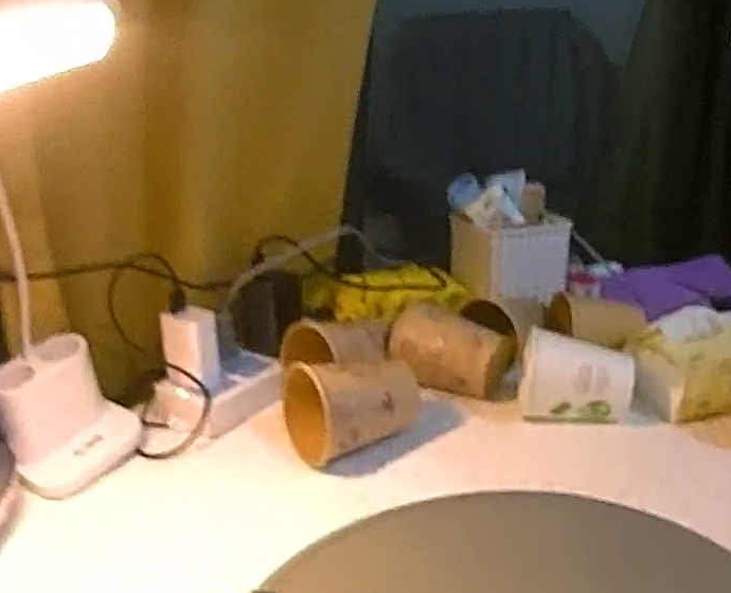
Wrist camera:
Tell me the distance from the viewpoint to the spot at (x=439, y=63). Use inches.
31.0 in
What is the depth value of the spot at (x=393, y=451)? Use inches.
18.1 in
Tell me how far into the scene the spot at (x=457, y=576) sits, measured from the camera. Use inches.
12.8 in
how far away is the spot at (x=0, y=495) from the spot at (x=261, y=550)
Use inches.
7.5 in
Which is farther away in this picture, the spot at (x=670, y=200) or the spot at (x=0, y=495)?
the spot at (x=670, y=200)
What's the depth of the spot at (x=622, y=588) in this frame? Use inches.
11.9 in
